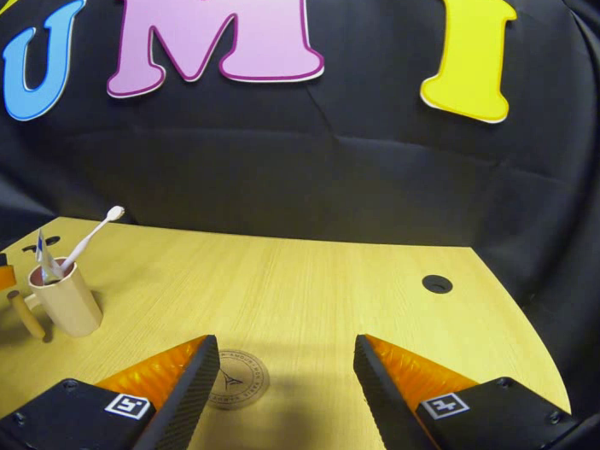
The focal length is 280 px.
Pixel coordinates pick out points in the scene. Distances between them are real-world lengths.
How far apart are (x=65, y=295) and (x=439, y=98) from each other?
2.027 feet

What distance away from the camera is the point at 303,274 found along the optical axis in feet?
1.48

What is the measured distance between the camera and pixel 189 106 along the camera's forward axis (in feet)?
1.26

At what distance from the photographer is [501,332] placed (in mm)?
292

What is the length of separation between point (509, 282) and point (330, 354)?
0.51 metres

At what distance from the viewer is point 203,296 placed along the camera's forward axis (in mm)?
376

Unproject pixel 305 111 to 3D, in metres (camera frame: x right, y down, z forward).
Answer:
(0.011, -0.200, 0.394)

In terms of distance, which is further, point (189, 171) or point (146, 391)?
point (189, 171)

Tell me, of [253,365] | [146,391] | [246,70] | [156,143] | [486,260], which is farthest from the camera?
[486,260]

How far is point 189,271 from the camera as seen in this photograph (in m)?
0.43

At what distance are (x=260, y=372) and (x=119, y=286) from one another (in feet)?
0.92

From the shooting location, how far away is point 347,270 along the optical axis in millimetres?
463

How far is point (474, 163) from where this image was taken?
1.357 ft

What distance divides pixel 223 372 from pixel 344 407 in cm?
14.0

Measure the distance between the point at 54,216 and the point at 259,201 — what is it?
658mm

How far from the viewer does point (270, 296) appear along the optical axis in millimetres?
394

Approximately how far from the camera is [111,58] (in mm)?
312

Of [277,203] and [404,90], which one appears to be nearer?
[404,90]

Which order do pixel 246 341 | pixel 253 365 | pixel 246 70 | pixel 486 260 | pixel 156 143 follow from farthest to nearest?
pixel 486 260
pixel 156 143
pixel 246 70
pixel 246 341
pixel 253 365

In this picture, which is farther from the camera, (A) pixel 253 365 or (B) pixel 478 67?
(B) pixel 478 67

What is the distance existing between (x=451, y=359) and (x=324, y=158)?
0.39 m

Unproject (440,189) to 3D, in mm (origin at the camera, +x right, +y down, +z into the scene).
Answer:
(261, -72, 458)

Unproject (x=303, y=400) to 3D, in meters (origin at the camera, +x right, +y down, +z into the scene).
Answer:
(0.007, 0.206, 0.232)
